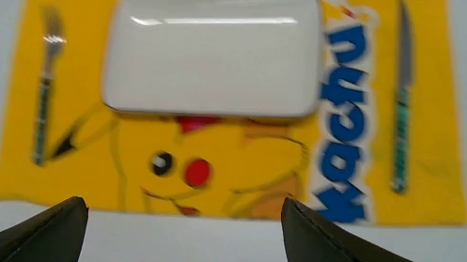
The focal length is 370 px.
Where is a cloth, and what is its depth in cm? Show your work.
Pixel: (174, 165)
Endpoints: (13, 65), (454, 83)
Apparent size = sqrt((454 - 13)^2 + (83 - 65)^2) = 441 px
Real size: about 55.2 cm
Distance from the camera = focal length * real size / apparent size = 370 * 55.2 / 441 = 46.3 cm
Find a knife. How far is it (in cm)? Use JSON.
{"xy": [406, 39], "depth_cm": 42.2}
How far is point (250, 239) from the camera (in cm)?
41.2
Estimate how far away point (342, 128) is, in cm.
41.6
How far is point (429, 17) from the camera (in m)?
0.423
